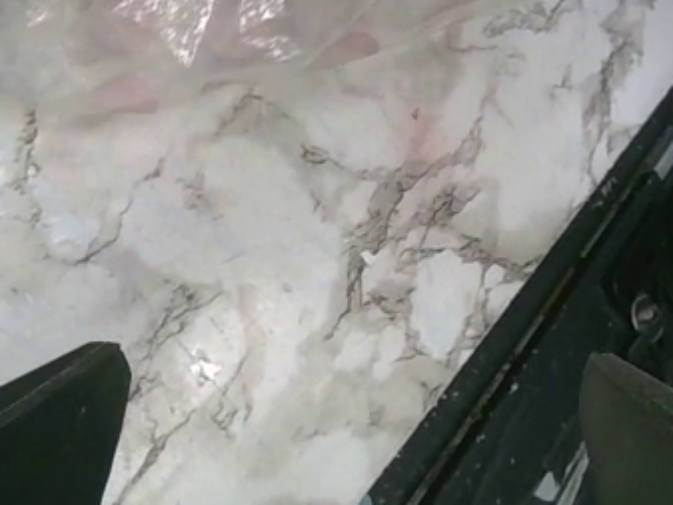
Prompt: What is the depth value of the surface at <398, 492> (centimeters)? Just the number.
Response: 34.0

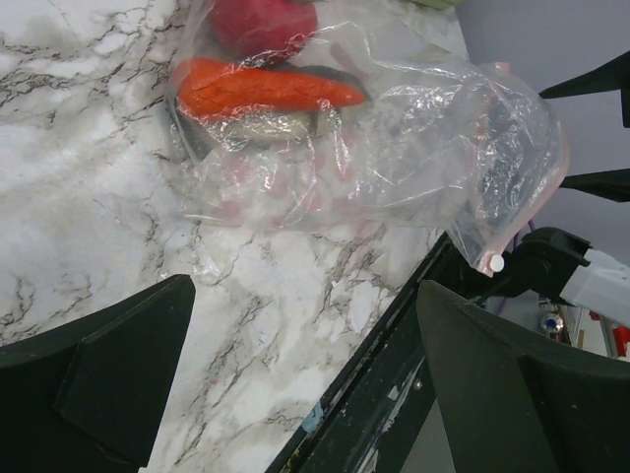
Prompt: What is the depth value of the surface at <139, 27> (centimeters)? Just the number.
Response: 25.5

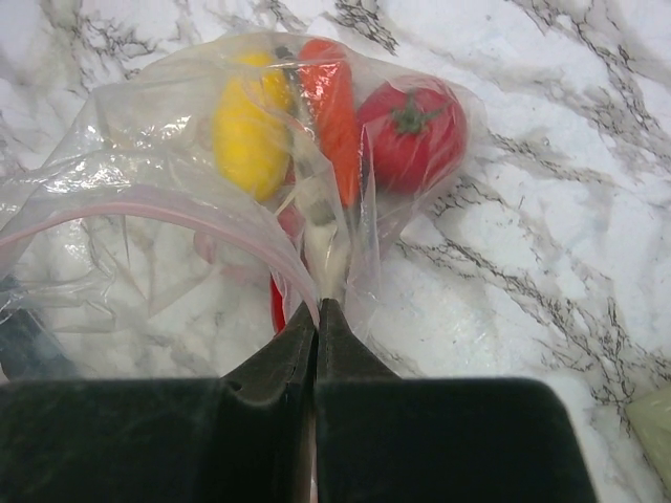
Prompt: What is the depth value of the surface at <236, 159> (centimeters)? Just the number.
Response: 27.6

